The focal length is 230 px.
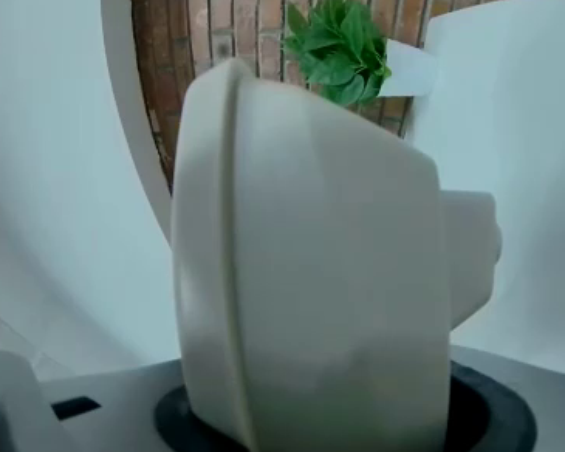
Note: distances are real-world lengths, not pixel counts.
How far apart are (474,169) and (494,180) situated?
0.137ft

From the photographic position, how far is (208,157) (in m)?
0.05

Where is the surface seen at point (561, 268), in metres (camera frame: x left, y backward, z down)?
(-0.177, -0.083, 0.030)

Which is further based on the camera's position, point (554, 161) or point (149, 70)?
point (149, 70)

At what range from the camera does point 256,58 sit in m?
0.48

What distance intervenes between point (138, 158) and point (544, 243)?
777mm

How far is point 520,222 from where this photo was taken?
0.413ft

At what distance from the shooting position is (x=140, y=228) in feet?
2.46

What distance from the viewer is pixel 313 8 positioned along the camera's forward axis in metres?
0.34

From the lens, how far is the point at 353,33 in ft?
0.94

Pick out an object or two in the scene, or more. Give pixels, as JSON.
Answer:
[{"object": "telephone", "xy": [316, 294]}]

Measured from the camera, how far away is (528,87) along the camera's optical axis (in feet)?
0.35

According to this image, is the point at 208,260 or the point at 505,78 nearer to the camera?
the point at 208,260

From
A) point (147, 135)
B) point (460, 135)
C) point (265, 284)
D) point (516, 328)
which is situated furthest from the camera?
point (147, 135)

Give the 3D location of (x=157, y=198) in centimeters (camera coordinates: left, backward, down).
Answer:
(37.6, -69.3, -7.8)

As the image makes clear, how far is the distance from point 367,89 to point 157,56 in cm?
54.9

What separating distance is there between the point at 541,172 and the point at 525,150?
0.092 ft

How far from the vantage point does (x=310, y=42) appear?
32.0 centimetres
